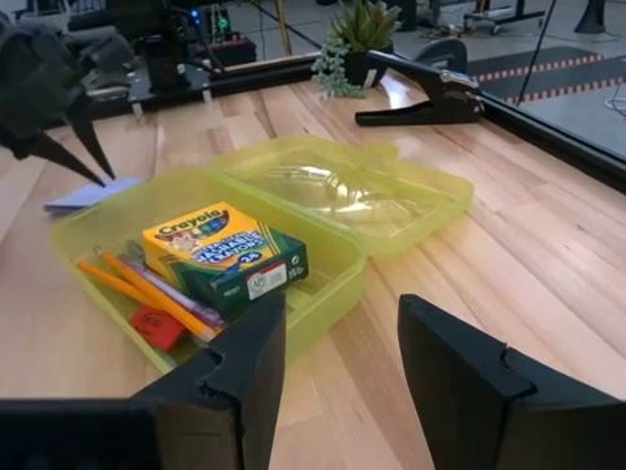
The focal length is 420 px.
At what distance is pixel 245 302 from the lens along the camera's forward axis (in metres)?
0.264

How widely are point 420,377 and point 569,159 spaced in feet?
1.275

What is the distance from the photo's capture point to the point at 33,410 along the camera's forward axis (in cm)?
3.4

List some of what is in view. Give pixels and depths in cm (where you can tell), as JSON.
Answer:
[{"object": "crayon box", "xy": [226, 255], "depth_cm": 27.7}, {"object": "yellow case", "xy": [324, 280]}]

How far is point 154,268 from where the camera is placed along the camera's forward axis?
29.7cm

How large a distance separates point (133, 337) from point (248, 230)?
4.13 inches

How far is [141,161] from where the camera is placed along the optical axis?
19.43 inches

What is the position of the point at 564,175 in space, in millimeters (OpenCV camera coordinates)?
(227, -54, 382)

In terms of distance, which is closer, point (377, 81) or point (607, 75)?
point (377, 81)

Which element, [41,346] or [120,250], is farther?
[120,250]

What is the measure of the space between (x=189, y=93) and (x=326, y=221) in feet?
1.454

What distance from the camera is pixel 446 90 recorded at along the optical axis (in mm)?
469

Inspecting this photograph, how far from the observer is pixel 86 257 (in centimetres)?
33.4

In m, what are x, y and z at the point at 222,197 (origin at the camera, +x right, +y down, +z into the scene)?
(-0.080, -0.033, 0.370)

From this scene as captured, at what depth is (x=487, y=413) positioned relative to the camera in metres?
0.064

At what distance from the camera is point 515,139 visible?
1.472ft

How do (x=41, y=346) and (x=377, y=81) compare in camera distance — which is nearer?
(x=41, y=346)

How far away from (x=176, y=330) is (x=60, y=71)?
0.713 feet
